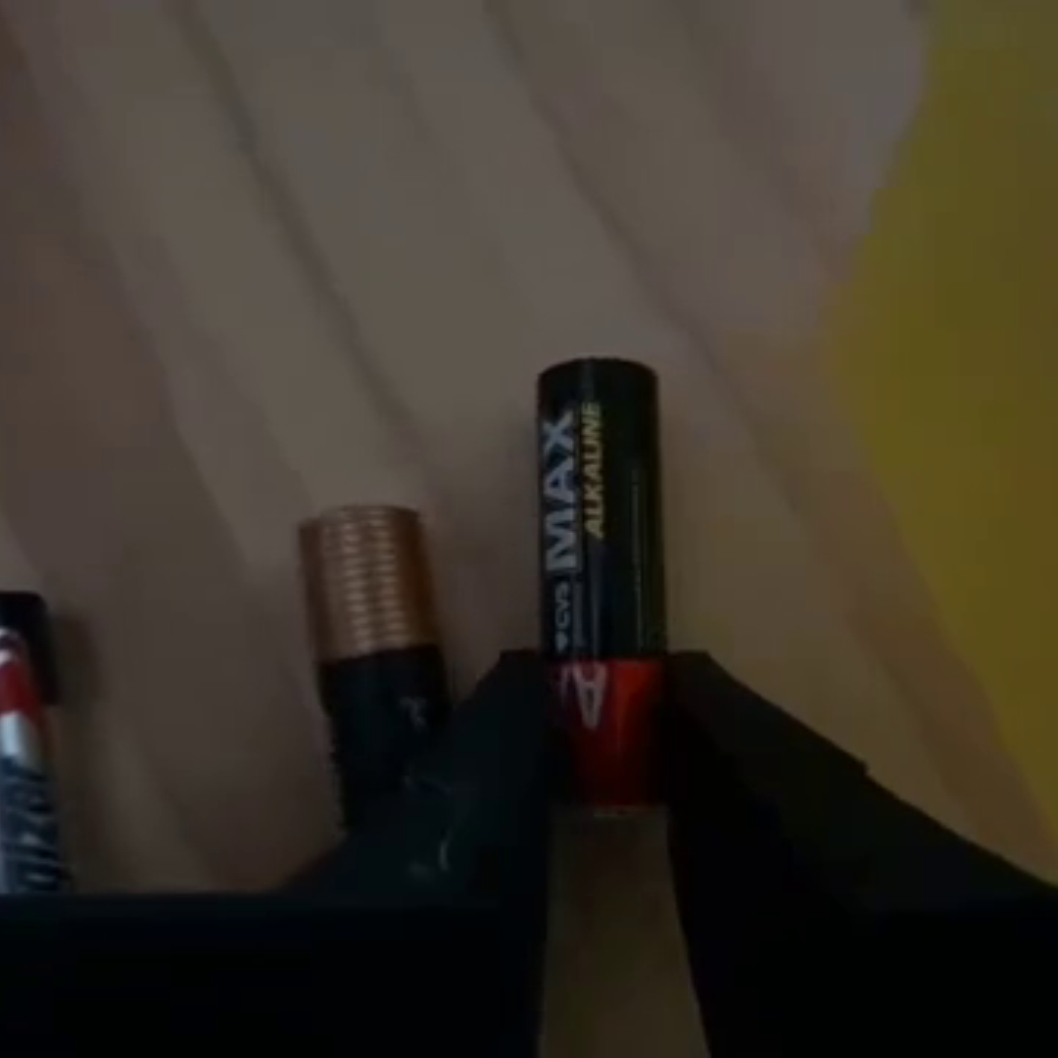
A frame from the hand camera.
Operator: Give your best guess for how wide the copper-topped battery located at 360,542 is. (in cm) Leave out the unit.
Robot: 1.3
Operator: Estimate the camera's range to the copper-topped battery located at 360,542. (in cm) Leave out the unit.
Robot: 10.7
